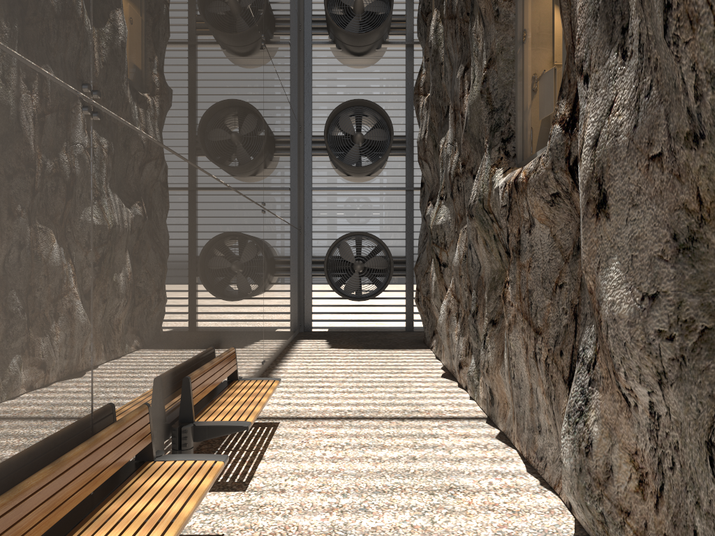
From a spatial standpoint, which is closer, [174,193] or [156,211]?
[156,211]

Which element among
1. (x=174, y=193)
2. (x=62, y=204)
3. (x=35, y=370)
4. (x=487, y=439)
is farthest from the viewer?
(x=487, y=439)

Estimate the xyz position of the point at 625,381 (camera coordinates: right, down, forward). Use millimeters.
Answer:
(1351, 572, 3124)

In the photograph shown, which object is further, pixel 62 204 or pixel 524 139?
pixel 524 139

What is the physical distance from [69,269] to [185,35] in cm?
283

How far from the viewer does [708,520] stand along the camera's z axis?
2.70m

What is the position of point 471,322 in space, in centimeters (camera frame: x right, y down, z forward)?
(142, 68, 773)

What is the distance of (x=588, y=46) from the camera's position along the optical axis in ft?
11.8

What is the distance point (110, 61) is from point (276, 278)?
7.39 metres

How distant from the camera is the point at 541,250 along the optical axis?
15.4 feet

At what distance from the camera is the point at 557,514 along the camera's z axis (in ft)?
13.4

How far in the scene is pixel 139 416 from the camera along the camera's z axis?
3666 mm

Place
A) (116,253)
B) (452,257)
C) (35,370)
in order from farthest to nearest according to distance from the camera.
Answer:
(452,257), (116,253), (35,370)

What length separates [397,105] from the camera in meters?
15.7

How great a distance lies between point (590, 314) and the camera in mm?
3863

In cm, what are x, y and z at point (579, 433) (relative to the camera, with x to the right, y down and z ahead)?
(130, 97, 363)

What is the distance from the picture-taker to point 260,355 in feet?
29.9

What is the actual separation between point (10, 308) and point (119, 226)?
1243 millimetres

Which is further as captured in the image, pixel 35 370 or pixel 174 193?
pixel 174 193

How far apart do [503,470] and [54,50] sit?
4251mm

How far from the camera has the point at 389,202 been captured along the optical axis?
15539 mm

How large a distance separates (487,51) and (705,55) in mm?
4212

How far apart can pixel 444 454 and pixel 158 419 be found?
244cm
